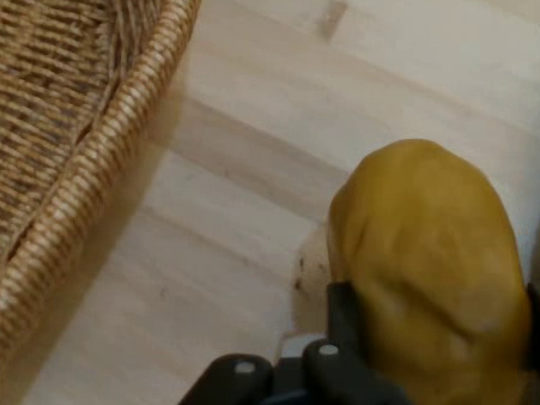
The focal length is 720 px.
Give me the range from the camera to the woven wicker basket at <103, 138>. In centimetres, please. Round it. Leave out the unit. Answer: 20
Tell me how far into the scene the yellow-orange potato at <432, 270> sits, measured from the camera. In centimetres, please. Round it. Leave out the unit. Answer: 17
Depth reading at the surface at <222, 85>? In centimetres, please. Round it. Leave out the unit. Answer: 28
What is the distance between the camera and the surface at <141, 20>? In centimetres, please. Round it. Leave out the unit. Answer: 28
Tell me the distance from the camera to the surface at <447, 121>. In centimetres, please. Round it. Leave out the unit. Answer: 27
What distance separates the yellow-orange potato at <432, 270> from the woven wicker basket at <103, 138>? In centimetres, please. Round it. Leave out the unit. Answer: 9
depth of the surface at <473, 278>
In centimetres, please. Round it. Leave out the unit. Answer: 17
